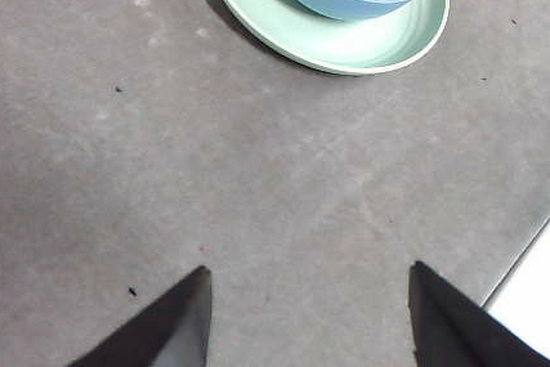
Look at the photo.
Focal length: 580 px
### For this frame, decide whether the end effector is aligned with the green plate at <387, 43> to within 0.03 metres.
No

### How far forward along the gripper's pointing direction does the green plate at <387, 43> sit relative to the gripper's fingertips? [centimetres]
34.6

